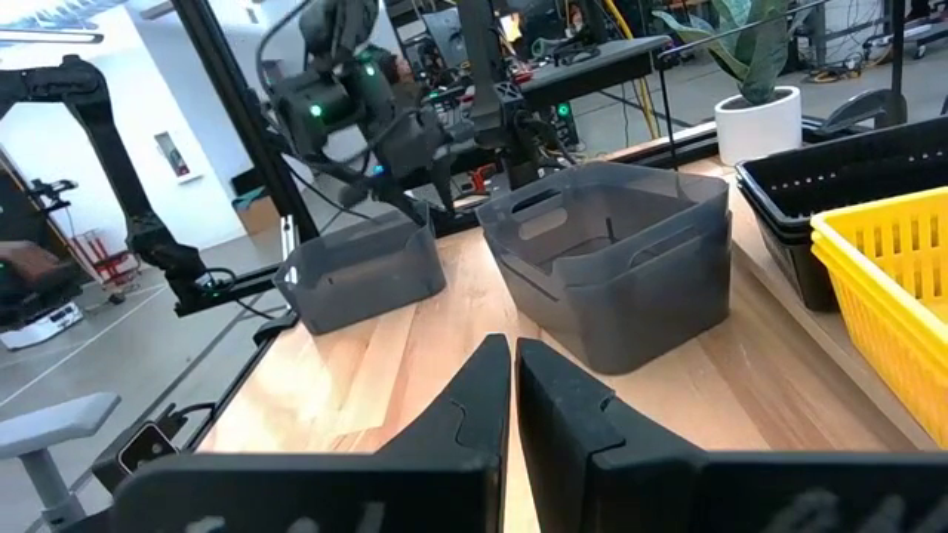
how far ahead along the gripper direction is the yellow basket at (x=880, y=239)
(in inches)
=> 5 in
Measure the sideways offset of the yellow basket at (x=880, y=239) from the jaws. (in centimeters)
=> right by 19 cm
